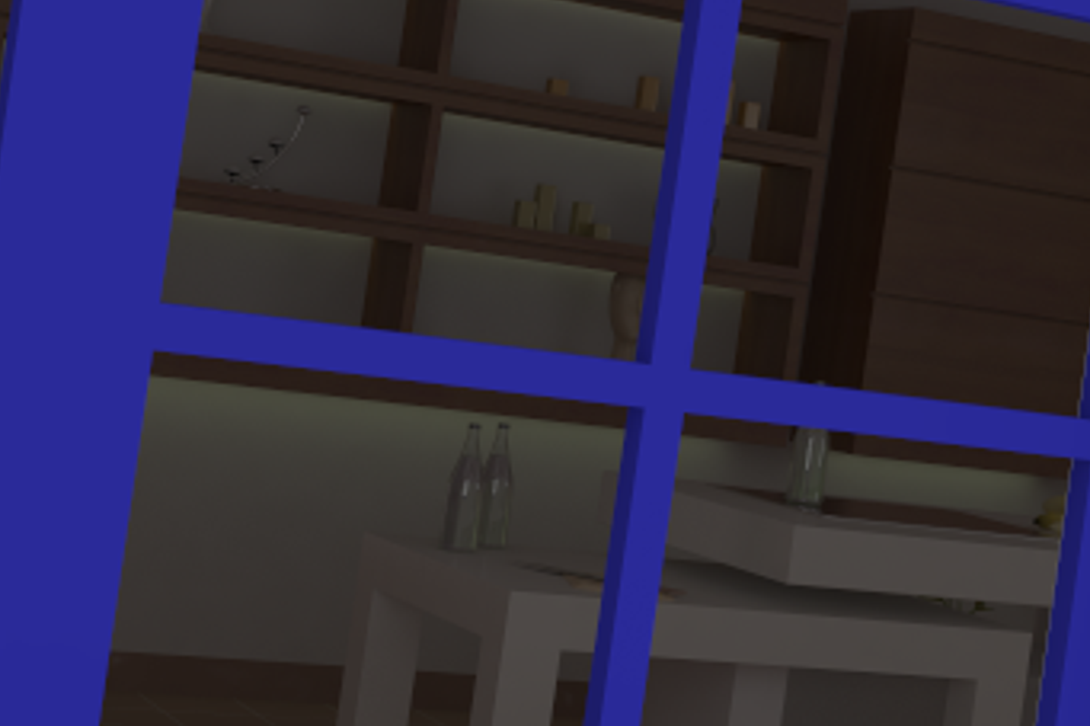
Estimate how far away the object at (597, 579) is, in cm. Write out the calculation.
Edges: (523, 570), (681, 588)
Actual span: about 27.5 cm
Apparent span = sqrt((681 - 523)^2 + (588 - 570)^2) = 159 px
Focal length: about 2830 px
Depth = focal length * actual span / apparent span = 2830 * 27.5 / 159 = 489.5 cm
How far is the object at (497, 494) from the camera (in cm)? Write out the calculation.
Edges: (502, 422), (494, 550)
Actual span: about 23.8 cm
Apparent span = sqrt((502 - 494)^2 + (550 - 422)^2) = 128 px
Depth = focal length * actual span / apparent span = 2830 * 23.8 / 128 = 526.2 cm
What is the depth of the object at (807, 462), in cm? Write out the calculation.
Edges: (812, 425), (802, 508)
Actual span: about 15.4 cm
Apparent span = sqrt((812 - 802)^2 + (508 - 425)^2) = 84 px
Depth = focal length * actual span / apparent span = 2830 * 15.4 / 84 = 518.8 cm
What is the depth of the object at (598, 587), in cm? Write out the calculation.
Edges: (562, 579), (672, 595)
Actual span: about 19.2 cm
Apparent span = sqrt((672 - 562)^2 + (595 - 579)^2) = 111 px
Depth = focal length * actual span / apparent span = 2830 * 19.2 / 111 = 489.5 cm
